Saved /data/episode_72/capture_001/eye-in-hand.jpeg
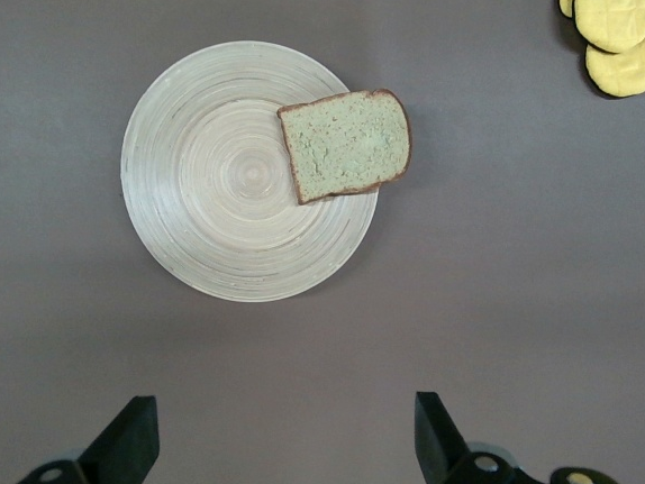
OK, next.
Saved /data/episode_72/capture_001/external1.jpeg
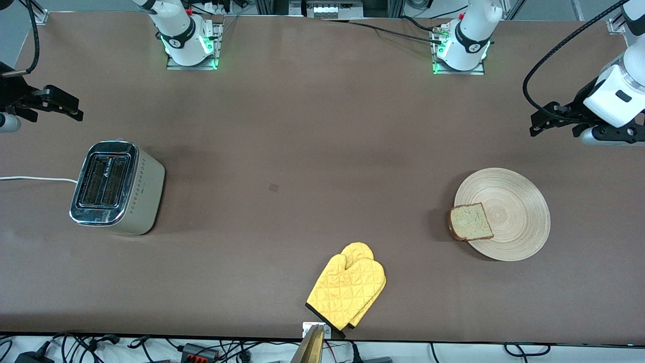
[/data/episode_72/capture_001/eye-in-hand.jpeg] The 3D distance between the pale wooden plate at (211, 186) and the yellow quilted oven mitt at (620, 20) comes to 0.51 m.
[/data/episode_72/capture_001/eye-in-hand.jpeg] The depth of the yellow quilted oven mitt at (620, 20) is 0.49 m.
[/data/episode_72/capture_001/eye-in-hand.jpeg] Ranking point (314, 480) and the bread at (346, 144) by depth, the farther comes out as point (314, 480).
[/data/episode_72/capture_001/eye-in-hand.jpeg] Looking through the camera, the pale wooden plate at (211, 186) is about 0.53 m away.
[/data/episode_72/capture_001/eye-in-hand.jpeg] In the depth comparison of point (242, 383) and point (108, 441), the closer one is point (108, 441).
